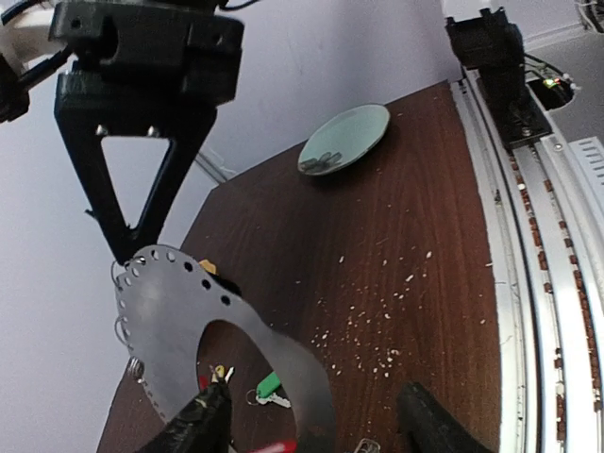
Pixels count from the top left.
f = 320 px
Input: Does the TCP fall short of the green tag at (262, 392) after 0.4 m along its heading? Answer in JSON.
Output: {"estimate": false}
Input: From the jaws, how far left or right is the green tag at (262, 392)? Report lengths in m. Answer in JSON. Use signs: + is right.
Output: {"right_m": -0.059}
